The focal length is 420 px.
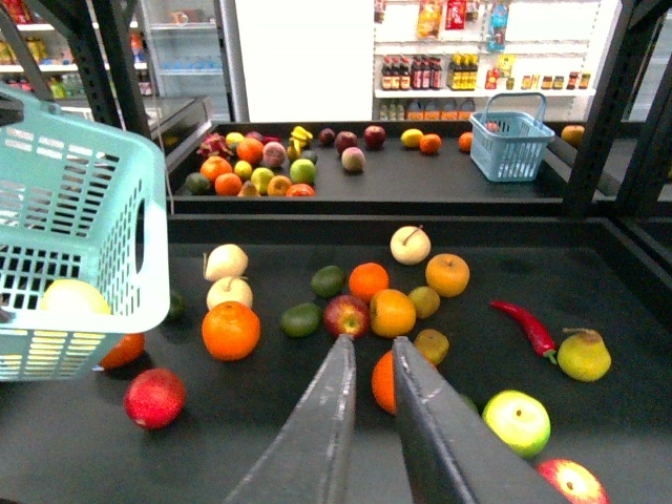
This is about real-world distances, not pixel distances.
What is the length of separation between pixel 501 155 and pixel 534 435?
1012 mm

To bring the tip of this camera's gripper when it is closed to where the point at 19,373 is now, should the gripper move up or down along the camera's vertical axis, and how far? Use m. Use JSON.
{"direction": "down", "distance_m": 0.095}

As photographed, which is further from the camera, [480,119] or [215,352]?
[480,119]

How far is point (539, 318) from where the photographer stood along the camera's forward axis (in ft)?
2.579

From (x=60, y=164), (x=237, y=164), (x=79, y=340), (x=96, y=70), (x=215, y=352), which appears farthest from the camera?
(x=237, y=164)

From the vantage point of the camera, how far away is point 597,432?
0.585 m

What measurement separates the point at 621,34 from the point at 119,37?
1.018m

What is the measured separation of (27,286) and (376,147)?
1.305 metres

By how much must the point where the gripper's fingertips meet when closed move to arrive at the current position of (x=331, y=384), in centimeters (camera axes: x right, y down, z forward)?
(-0.9, 0.2, -2.2)

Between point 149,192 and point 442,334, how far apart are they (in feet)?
1.769

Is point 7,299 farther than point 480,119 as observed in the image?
No

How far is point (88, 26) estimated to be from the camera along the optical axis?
0.806m

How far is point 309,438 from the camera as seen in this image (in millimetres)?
66

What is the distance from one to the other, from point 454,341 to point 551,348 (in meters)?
0.158

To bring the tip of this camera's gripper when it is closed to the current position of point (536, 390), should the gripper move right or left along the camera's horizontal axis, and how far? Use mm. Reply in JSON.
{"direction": "right", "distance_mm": 303}

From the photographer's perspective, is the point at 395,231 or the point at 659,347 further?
the point at 395,231

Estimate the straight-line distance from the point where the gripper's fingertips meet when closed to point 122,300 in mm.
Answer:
457

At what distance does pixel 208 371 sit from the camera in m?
0.688

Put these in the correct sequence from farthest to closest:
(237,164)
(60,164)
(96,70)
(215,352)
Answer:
(237,164)
(96,70)
(215,352)
(60,164)

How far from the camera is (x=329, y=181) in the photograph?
1358 mm

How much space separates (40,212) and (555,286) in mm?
921

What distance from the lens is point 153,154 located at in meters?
0.509

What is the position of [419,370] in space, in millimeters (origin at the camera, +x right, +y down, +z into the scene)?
(17, 23, 84)

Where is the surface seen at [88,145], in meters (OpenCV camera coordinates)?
(-0.306, -0.138, 0.513)

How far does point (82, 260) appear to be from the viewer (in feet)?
1.940

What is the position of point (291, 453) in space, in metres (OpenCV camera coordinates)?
(-0.007, 0.030, 0.063)

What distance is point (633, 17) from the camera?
80.0 cm
